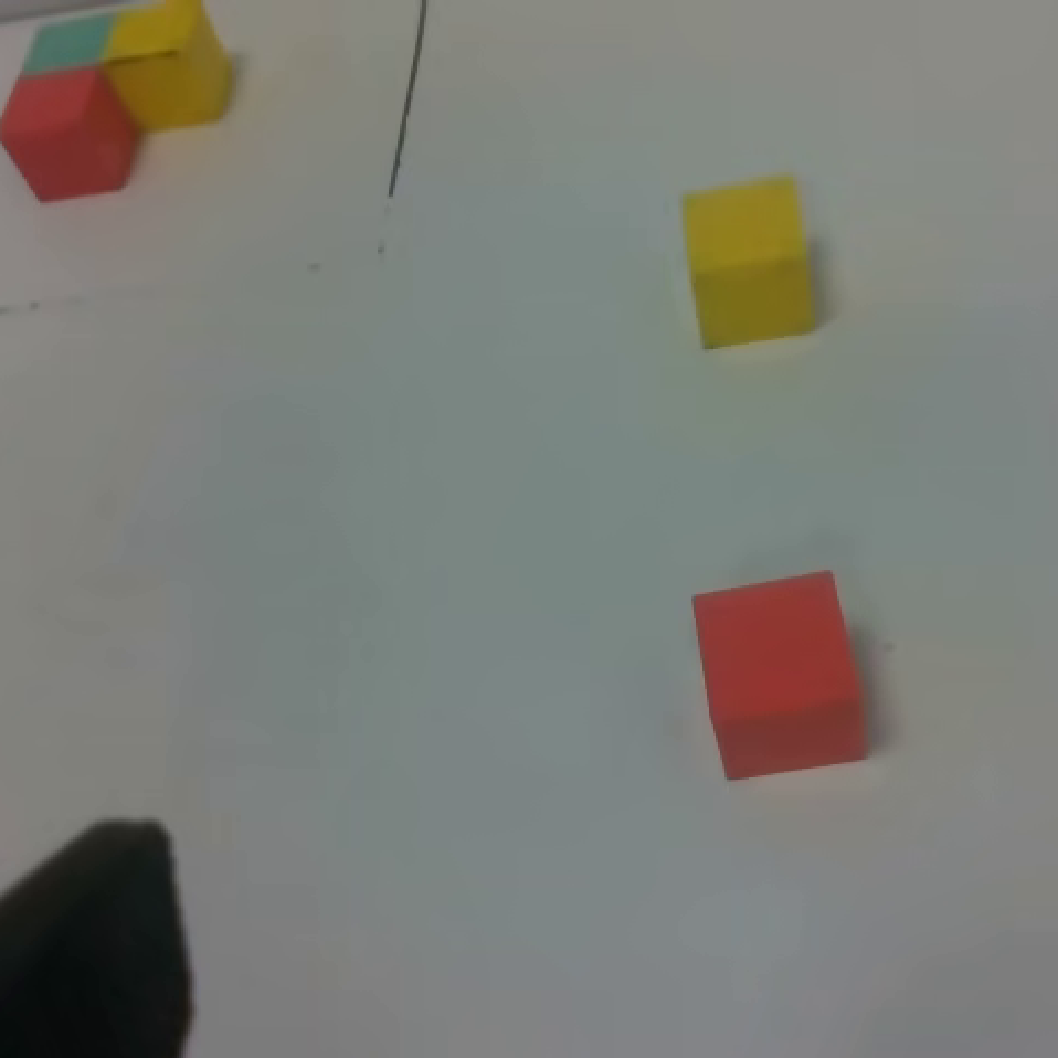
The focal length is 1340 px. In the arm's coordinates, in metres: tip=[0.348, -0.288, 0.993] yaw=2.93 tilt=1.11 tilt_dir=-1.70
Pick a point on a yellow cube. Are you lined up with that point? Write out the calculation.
Yellow cube: pixel (749, 255)
Spot straight below the gripper: below the image
Offset right in the image: about 0.033 m
Offset up in the image: about 0.312 m
Image right, in the arm's axes = (cos(yaw), sin(yaw)) = (cos(2.93), sin(2.93)) = (-0.978, 0.210)
Image up, in the arm's axes = (-sin(yaw), cos(yaw)) = (-0.210, -0.978)
Move = offset right * image right + offset up * image up = 0.033 * (-0.978, 0.210) + 0.312 * (-0.210, -0.978) = (-0.098, -0.298) m
Target = tip + move = (0.348, -0.288) + (-0.098, -0.298) = (0.250, -0.586) m
Distance to move = sqrt((-0.098)^2 + (-0.298)^2) = 0.314 m
Lined up (within 0.02 m)? 0.314 >= 0.02, so no
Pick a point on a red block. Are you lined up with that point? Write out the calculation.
Red block: pixel (774, 641)
Spot straight below the gripper: below the image
Offset right in the image: about 0.026 m
Offset up in the image: about 0.162 m
Image right, in the arm's axes = (cos(yaw), sin(yaw)) = (cos(2.93), sin(2.93)) = (-0.978, 0.210)
Image up, in the arm's axes = (-sin(yaw), cos(yaw)) = (-0.210, -0.978)
Move = offset right * image right + offset up * image up = 0.026 * (-0.978, 0.210) + 0.162 * (-0.210, -0.978) = (-0.059, -0.153) m
Target = tip + move = (0.348, -0.288) + (-0.059, -0.153) = (0.289, -0.441) m
Distance to move = sqrt((-0.059)^2 + (-0.153)^2) = 0.164 m
Lined up (within 0.02 m)? 0.164 >= 0.02, so no
